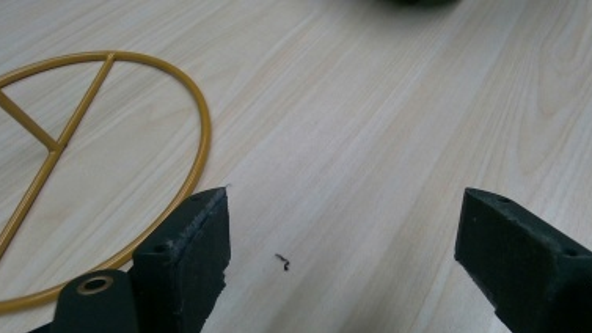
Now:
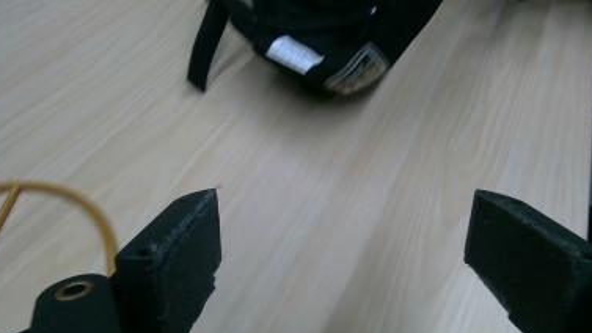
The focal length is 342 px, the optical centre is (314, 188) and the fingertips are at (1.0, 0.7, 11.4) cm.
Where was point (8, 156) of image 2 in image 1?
[102, 32]
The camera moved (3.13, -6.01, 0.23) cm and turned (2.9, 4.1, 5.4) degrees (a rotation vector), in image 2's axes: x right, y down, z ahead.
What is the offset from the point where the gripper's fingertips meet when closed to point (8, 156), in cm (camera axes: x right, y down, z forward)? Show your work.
In image 1: (102, 32)
Lens distortion: small
Without the rotation = (102, 32) rotated by (-2.9, -4.1, -5.4) degrees = (58, 67)
Shift in y = 67 - 156 = -89 px
Pixels from centre = 67 - 188 = -121 px
Depth = (focal length × move down - pixels from centre × move ahead) / shift = (342 × (-6.01) - (-121) × 0.23) / (-89) = (-2055.42 - (-27.83)) / (-89) = -2027.59 / (-89) = 22.8 cm
Right of the camera ≈ -20.6 cm
Down from the camera ≈ -2.2 cm
From the fingertips = (right, down, depth) - fingertips = (-20.6, -2.2, 22.8) - (1.0, 0.7, 11.4) = (-21.6, -2.9, 11.4) cm
Between the fingers? no
